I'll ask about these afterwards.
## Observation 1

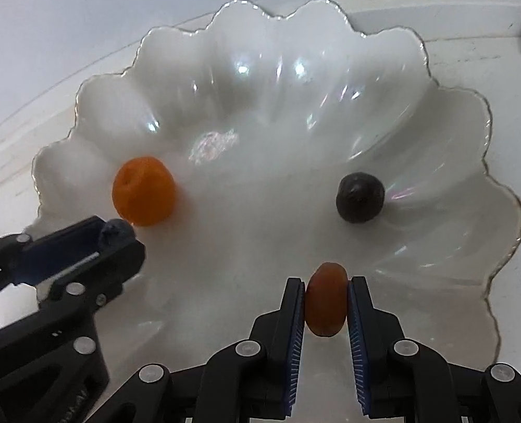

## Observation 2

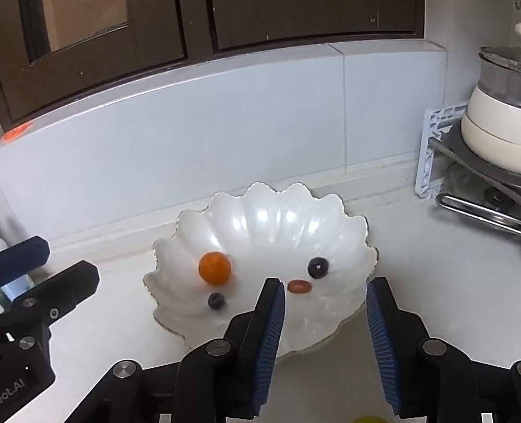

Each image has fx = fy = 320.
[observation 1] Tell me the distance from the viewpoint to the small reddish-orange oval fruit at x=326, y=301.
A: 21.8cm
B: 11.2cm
B: 11.2cm
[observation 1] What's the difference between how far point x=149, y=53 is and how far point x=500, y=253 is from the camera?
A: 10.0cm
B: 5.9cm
A: 10.0cm
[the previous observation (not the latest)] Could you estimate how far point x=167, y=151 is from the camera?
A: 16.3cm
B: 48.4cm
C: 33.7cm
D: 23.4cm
D: 23.4cm
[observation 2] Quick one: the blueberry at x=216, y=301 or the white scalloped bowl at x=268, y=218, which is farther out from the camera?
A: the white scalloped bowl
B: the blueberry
A: the white scalloped bowl
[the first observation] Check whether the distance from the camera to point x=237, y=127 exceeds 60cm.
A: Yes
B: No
B: No
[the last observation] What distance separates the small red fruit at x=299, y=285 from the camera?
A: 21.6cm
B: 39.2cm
B: 39.2cm
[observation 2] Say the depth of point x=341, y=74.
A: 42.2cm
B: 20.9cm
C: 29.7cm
A: 42.2cm
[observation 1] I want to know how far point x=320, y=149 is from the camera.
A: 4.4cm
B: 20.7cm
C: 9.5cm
B: 20.7cm
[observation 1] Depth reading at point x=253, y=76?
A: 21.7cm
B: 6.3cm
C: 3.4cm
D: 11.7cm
A: 21.7cm
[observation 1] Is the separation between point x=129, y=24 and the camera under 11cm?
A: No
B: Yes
A: No
